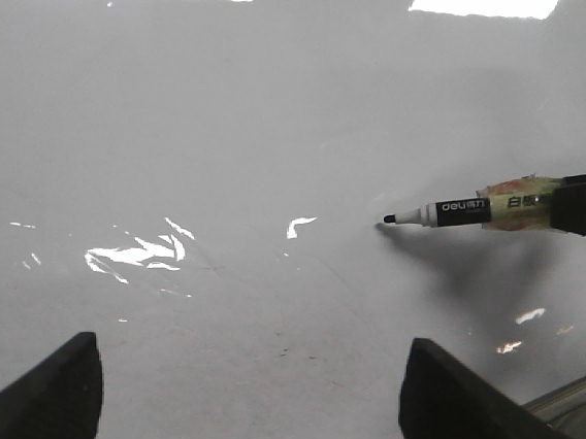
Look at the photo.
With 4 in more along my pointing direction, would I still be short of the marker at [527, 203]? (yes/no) yes
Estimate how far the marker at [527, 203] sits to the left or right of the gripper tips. 5.6 in right
